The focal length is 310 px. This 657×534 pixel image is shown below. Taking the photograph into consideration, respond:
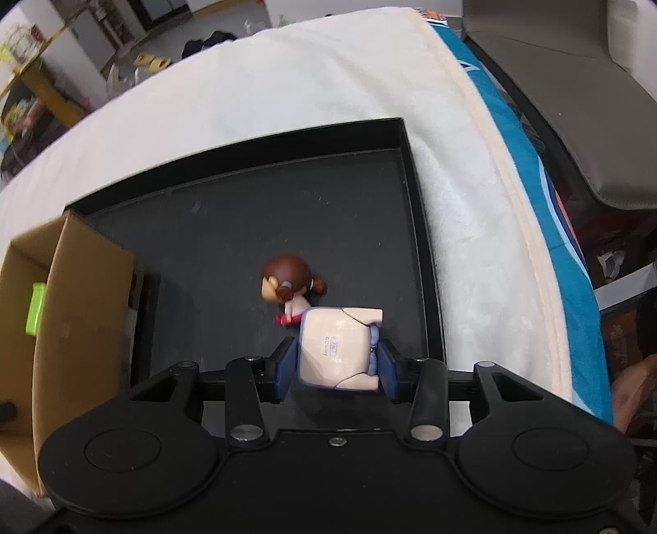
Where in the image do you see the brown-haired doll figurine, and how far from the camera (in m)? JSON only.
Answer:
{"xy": [292, 284], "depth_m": 0.184}

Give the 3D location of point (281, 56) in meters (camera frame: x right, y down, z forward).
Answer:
(-0.080, -0.305, 0.350)

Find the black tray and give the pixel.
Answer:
(414, 229)

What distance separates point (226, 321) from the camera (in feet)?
0.709

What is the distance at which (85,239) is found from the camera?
0.161m

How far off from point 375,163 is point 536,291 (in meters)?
0.162

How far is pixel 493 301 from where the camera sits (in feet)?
0.583

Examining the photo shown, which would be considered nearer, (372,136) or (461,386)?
(461,386)

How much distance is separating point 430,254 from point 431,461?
5.66 inches

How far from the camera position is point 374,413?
180mm

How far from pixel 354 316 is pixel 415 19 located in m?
0.467

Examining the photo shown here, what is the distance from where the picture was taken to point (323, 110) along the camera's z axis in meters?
0.288

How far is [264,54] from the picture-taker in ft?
1.184

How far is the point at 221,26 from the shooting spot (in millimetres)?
1438

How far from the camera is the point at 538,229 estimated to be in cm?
19.3

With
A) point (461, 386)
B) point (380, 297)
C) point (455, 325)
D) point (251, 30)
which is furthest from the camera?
point (251, 30)

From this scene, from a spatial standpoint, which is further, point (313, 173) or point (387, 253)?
point (313, 173)

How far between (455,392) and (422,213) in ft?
0.425

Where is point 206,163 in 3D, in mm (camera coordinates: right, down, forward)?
(-122, -101, 255)
